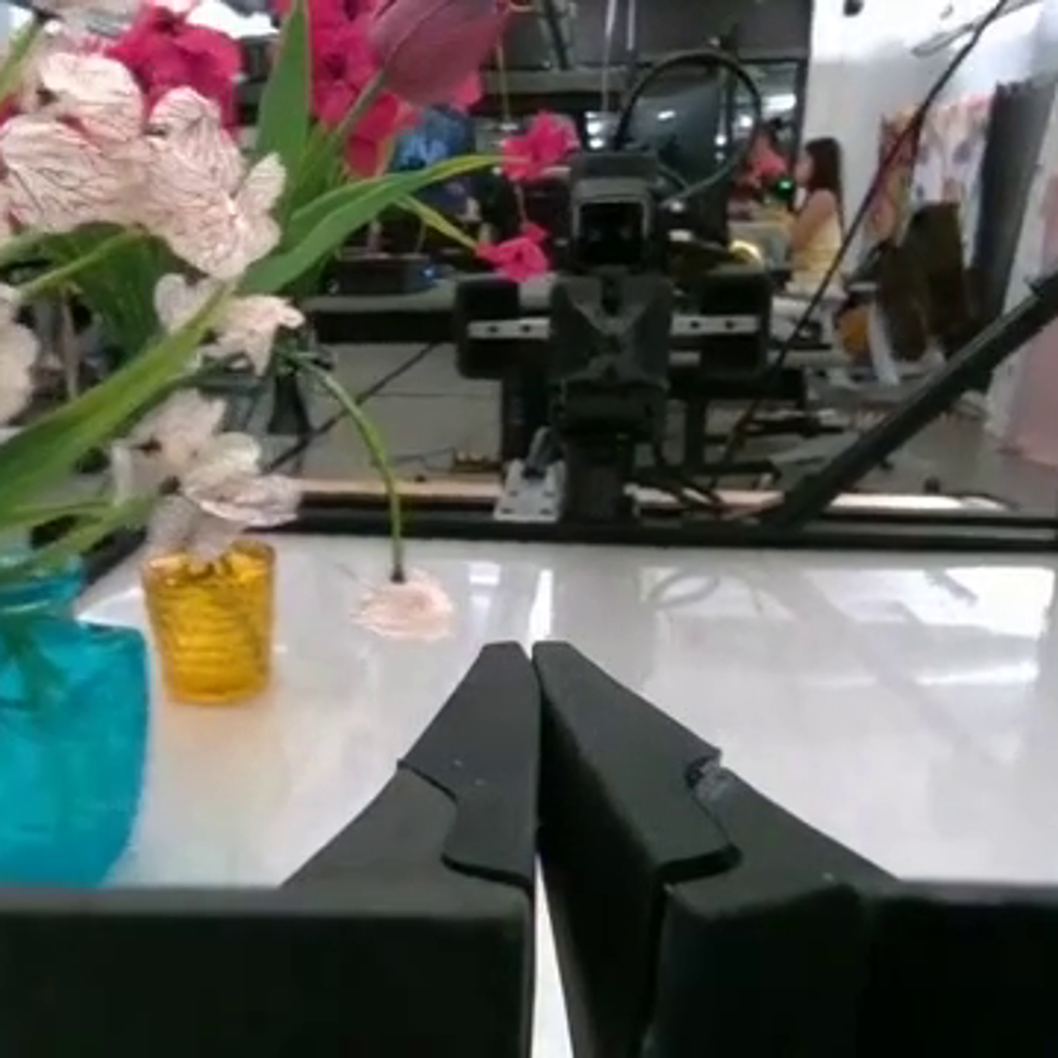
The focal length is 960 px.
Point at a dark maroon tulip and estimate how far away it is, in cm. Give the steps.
Position in the image: (448, 45)
Endpoints: (377, 52), (492, 52)
Apparent size = 492 - 377 = 115 px
Physical size ≈ 3.9 cm
Distance = focal length × physical size / apparent size = 960 × 3.9 / 115 = 32.6 cm
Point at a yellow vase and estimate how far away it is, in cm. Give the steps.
Position in the image: (207, 601)
Endpoints: (151, 623), (271, 623)
Apparent size = 271 - 151 = 120 px
Physical size ≈ 6.5 cm
Distance = focal length × physical size / apparent size = 960 × 6.5 / 120 = 52.0 cm
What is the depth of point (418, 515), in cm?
76.5
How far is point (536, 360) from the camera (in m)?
0.597
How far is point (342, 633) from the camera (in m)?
0.581
